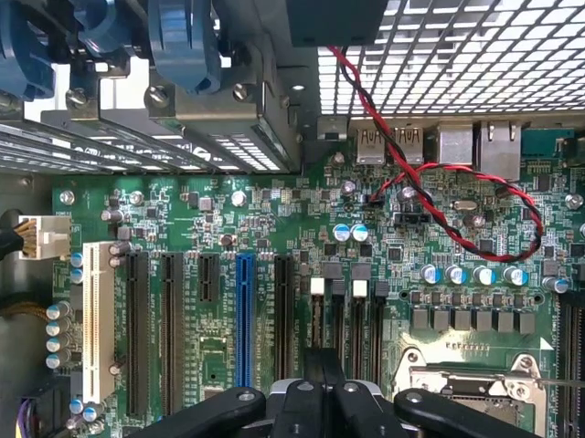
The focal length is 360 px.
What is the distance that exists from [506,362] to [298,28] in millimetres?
197

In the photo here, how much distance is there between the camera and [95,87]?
8.8 cm

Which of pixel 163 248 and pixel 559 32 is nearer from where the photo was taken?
pixel 559 32

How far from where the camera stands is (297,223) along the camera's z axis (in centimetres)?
19.4

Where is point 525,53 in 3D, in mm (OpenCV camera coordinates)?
(62, -46, 95)

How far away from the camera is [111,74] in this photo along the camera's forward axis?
88 millimetres

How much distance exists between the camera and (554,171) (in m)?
0.181

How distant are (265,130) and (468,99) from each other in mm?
82

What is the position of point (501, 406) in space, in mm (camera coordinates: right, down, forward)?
(108, 94, 183)

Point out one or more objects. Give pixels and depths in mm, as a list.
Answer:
- motherboard (275,228): 196 mm

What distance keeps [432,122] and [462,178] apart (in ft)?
0.136

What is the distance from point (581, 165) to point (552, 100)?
0.069 meters

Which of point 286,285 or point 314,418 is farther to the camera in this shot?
point 286,285

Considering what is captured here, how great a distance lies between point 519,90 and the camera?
12.2cm

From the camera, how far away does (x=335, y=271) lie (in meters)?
0.185

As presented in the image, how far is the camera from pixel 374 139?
0.173 metres

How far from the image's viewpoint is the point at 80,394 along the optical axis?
0.666 ft

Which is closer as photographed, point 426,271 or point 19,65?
point 19,65
